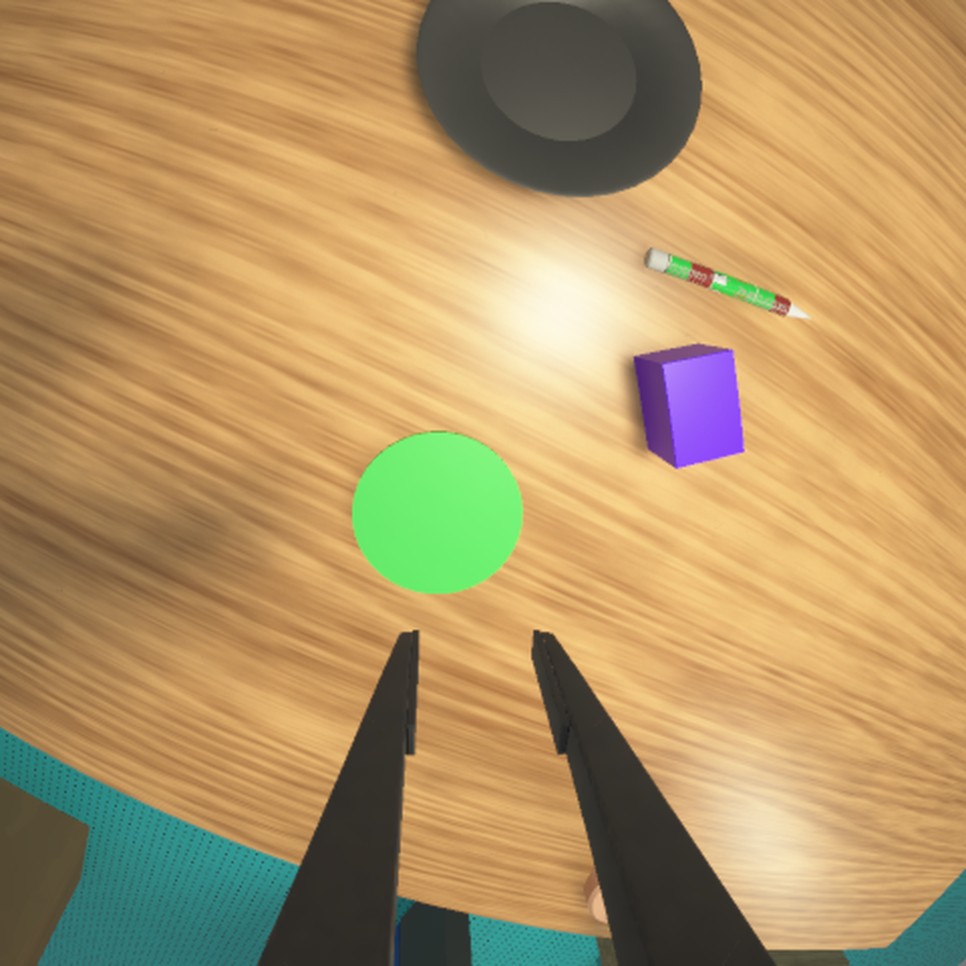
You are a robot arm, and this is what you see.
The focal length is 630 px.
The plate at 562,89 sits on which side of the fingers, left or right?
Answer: Right
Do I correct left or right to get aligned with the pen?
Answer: Right
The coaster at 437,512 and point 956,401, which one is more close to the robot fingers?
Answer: The coaster
